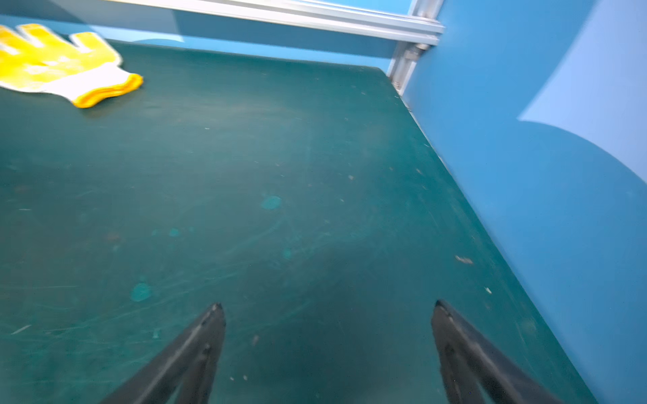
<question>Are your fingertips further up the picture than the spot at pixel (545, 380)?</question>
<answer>yes</answer>
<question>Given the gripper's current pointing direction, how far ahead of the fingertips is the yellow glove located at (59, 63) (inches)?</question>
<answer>11 inches</answer>
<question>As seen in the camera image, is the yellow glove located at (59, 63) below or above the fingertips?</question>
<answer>above</answer>
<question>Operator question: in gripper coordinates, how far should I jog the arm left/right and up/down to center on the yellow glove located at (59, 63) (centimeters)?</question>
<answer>35 centimeters left / 10 centimeters up</answer>
